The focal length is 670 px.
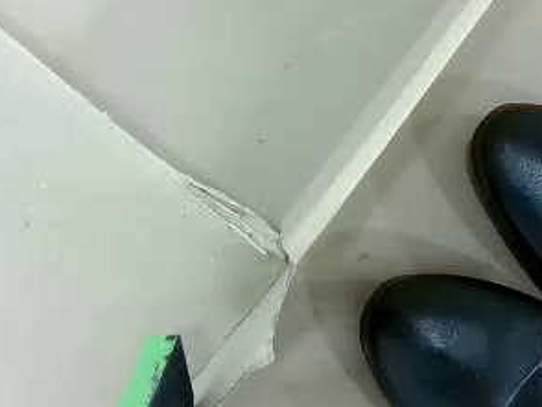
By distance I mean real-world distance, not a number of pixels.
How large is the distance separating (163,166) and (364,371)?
15.8cm

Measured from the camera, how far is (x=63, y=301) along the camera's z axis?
18.5 centimetres

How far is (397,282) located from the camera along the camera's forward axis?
253 mm

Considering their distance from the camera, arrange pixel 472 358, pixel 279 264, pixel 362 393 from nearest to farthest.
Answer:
pixel 279 264 < pixel 472 358 < pixel 362 393

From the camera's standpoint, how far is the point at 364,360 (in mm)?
277

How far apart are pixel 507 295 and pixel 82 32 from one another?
0.211m

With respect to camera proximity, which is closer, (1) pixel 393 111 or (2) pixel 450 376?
(1) pixel 393 111

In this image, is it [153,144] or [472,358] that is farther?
[153,144]

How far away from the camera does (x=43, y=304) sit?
18.9 cm

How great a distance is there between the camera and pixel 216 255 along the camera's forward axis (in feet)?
0.527

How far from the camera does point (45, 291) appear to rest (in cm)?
18.7

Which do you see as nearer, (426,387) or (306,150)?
(426,387)

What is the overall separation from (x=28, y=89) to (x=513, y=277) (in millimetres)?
214

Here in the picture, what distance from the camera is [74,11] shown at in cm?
28.1

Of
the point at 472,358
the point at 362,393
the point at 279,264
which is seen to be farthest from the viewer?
the point at 362,393

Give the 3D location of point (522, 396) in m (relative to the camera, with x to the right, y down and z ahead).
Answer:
(0.092, 0.074, 0.231)

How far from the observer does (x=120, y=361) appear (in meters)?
0.189

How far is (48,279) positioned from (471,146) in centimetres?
17.6

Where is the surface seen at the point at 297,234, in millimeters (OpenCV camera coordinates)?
(6, 7, 157)

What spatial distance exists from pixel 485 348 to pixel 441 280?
3.2cm

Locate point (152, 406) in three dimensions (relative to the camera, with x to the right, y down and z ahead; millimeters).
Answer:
(-22, 37, 116)

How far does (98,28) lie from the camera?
28.1cm

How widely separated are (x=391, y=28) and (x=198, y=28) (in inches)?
3.38
